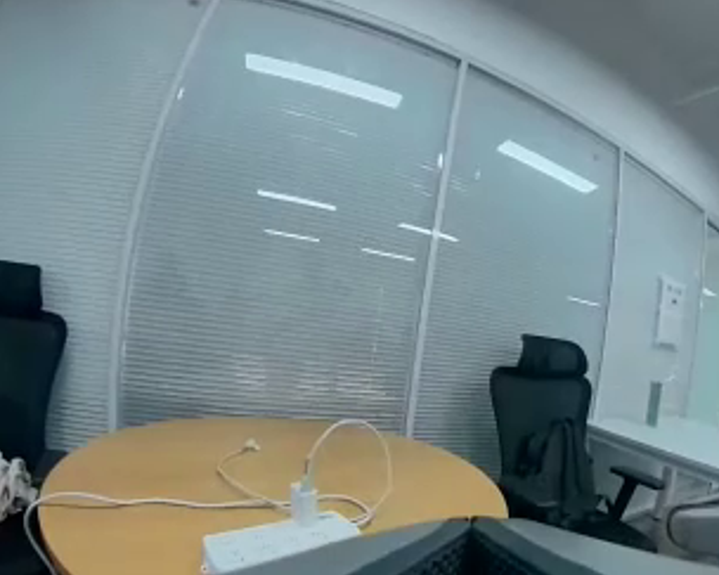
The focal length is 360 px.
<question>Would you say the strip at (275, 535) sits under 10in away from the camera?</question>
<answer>No.</answer>
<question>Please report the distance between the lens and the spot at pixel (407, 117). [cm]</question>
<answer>~145.2cm.</answer>
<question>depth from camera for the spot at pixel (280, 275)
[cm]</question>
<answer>~130.5cm.</answer>
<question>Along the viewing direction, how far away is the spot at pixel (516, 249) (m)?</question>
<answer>~1.498m.</answer>
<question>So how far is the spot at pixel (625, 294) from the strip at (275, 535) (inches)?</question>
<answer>~80.2in.</answer>
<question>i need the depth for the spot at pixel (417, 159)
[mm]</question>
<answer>~1445mm.</answer>
